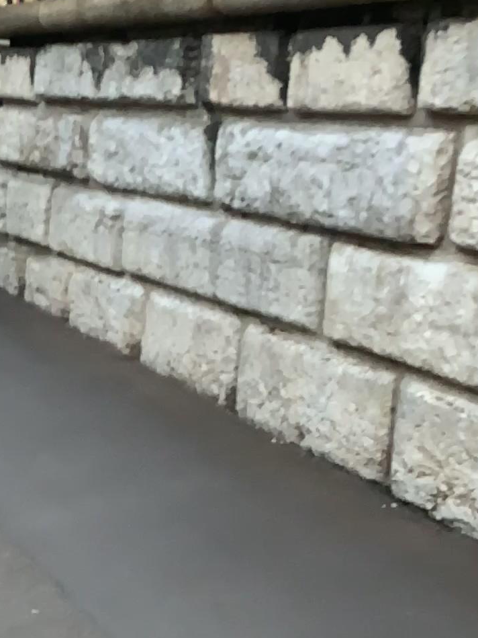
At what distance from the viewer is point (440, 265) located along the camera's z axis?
368cm

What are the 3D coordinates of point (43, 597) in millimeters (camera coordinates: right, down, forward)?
(-556, 787, 3086)

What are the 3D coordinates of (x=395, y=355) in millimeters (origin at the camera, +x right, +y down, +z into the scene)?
(564, 131, 3901)

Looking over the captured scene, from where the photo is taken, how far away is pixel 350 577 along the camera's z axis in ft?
10.8

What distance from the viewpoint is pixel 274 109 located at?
14.7ft

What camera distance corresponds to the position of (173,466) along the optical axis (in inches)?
162

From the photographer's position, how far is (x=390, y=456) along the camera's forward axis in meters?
3.95

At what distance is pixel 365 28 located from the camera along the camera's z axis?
4023 millimetres

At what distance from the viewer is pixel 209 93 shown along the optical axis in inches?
190

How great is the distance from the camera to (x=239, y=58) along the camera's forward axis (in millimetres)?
4691

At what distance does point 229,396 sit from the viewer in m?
4.79

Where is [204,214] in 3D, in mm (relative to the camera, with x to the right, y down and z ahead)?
(-159, -474, 4864)
